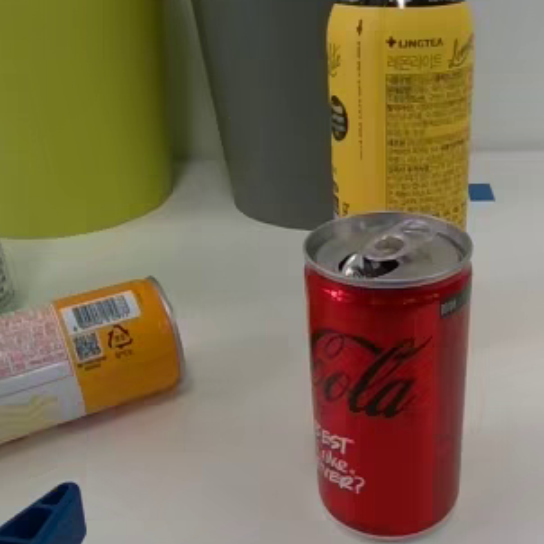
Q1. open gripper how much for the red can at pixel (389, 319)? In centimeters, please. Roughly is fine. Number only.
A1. 5

